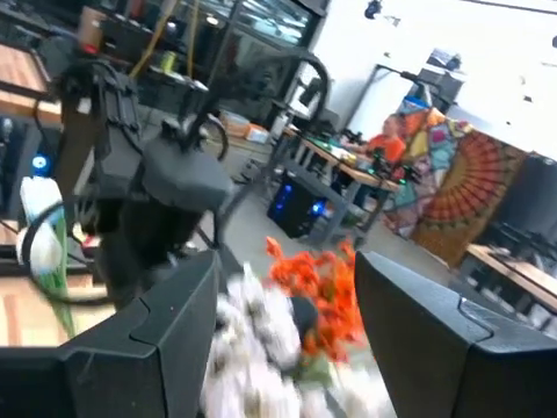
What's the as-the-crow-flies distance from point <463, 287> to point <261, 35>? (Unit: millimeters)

4007 mm

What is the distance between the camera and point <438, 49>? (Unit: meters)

4.960 m

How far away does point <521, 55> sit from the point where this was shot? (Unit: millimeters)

4365 mm

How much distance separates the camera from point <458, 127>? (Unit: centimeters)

471.9 cm

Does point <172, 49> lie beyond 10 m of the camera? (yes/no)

No

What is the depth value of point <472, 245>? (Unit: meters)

2.752 m

